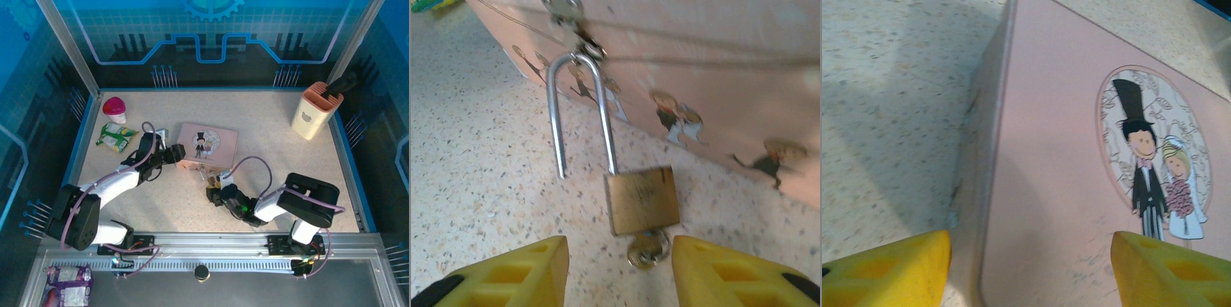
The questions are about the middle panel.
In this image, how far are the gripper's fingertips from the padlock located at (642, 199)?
2.1 cm
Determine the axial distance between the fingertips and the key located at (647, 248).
1.1 cm
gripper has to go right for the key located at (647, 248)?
yep
